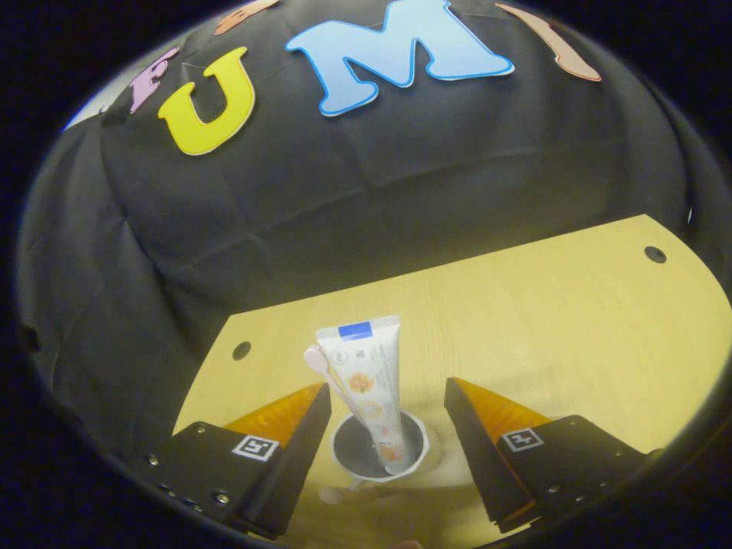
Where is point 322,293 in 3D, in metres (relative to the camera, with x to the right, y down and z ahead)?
(-0.107, 0.053, 0.616)

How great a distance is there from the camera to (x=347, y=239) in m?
0.510

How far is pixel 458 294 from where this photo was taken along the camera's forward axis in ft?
1.290

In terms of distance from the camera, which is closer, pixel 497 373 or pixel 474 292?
pixel 497 373

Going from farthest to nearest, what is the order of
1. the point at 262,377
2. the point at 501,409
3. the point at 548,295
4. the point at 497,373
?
the point at 262,377 > the point at 548,295 > the point at 497,373 > the point at 501,409

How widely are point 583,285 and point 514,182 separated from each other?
0.746 ft

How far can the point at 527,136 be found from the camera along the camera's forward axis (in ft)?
0.977

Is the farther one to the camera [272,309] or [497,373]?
[272,309]

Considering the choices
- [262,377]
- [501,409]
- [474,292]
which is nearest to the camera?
[501,409]

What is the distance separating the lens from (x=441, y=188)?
40.3 centimetres

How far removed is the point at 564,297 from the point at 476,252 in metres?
0.213

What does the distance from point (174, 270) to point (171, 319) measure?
0.578 ft

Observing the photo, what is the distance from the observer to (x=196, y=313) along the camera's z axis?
2.147 feet

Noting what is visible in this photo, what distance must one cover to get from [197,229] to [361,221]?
43.9 centimetres

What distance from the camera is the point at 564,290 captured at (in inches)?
11.16

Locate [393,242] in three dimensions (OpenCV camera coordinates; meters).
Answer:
(0.053, -0.072, 0.491)

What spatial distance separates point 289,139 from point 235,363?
1.911ft

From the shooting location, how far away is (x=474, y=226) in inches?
16.90

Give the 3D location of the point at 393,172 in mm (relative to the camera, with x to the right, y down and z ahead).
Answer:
(46, -203, 406)

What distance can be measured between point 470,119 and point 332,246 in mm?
391

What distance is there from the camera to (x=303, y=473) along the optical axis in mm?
73

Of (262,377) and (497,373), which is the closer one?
(497,373)

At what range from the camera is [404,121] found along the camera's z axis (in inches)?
13.46
